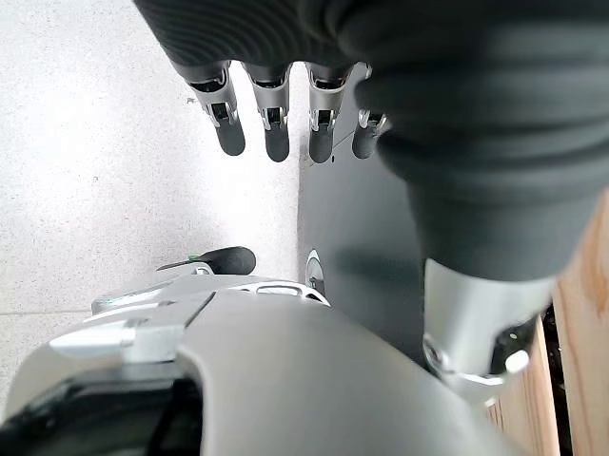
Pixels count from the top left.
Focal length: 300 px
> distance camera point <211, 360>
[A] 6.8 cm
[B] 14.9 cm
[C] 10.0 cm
A
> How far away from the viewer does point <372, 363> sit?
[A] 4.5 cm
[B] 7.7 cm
B
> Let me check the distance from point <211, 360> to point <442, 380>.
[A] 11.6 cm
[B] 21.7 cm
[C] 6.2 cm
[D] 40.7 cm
C
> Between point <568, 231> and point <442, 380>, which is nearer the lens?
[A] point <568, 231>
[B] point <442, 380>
A
